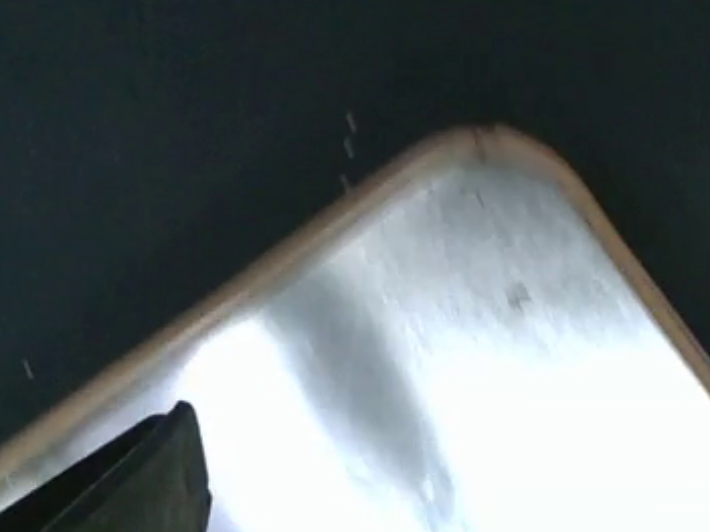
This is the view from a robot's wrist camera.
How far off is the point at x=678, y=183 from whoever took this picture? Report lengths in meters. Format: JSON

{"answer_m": 0.162}

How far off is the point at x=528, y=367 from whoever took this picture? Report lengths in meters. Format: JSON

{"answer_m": 0.175}

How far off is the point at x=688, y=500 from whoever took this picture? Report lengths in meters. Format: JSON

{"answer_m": 0.170}

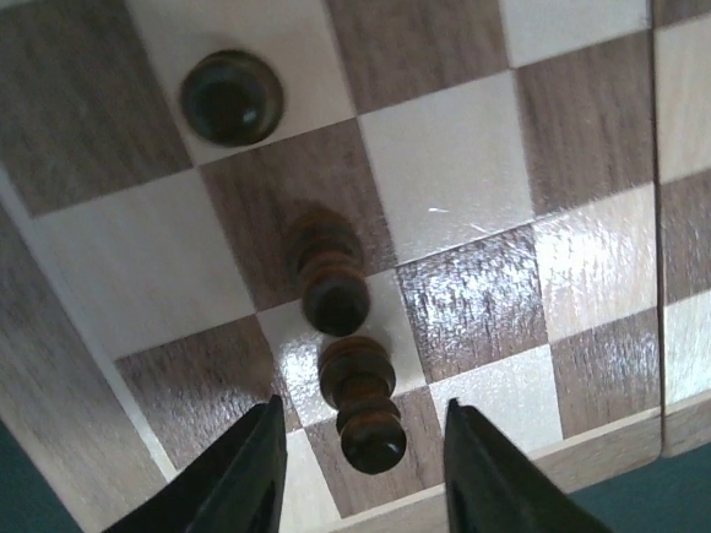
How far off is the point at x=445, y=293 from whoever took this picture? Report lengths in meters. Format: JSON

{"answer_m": 0.102}

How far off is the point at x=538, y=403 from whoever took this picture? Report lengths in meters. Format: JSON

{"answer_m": 0.117}

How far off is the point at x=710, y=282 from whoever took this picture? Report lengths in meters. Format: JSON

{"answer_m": 0.112}

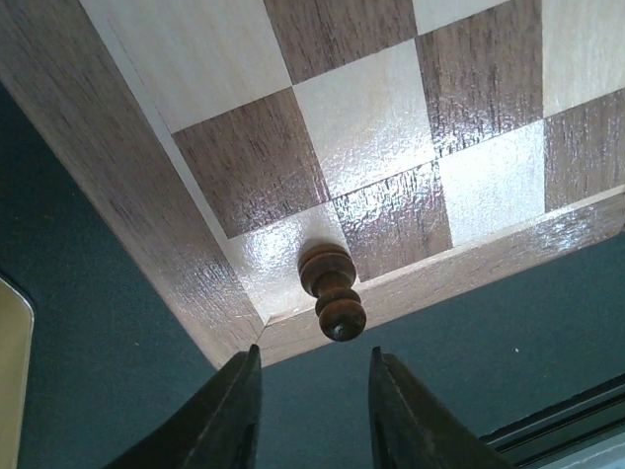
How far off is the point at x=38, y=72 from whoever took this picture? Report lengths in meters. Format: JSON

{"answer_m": 0.078}

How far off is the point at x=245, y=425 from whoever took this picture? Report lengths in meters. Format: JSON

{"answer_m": 0.084}

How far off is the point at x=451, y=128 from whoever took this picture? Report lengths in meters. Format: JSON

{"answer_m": 0.099}

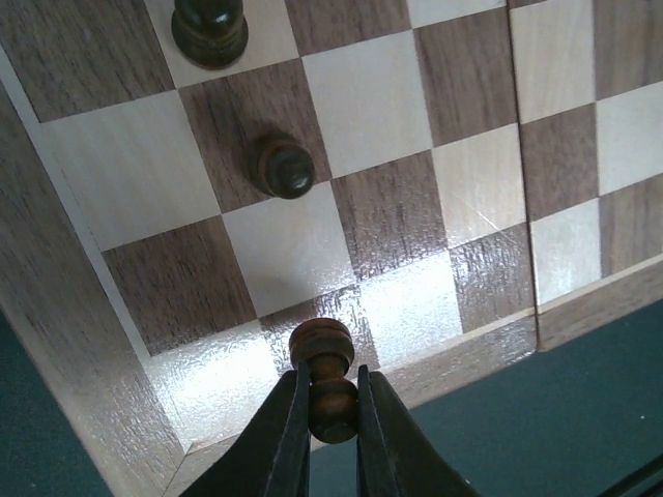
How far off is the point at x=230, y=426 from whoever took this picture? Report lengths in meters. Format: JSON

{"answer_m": 0.119}

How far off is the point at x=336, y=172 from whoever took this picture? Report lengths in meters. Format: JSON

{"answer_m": 0.107}

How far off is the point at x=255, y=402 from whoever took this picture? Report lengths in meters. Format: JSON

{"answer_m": 0.119}

